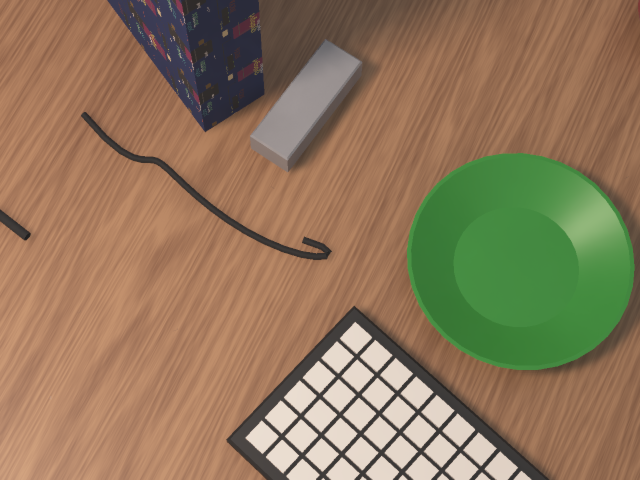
Q: What's the 3D distance the block at column 306, row 105 to the plate at column 520, row 261 in millimetres? Answer in JSON.
A: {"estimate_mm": 194}
Q: The block at column 306, row 105 — depth in millimetres? Answer in JSON.
A: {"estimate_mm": 908}
Q: Which one's further back, the spot at pixel column 292, row 47 or the spot at pixel column 169, row 18? Answer in JSON.
A: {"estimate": "spot at pixel column 292, row 47"}
Q: What's the depth to the plate at column 520, row 261 in millimetres? Answer in JSON.
A: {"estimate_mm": 895}
Q: Please report the distance between the lens and the spot at pixel column 407, row 287. I need it in millimetres. Answer in JSON.
A: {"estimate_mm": 892}
Q: What distance is there between the spot at pixel column 271, row 144 and the spot at pixel column 407, row 287 in millimetres? Answer in JSON.
A: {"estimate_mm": 143}
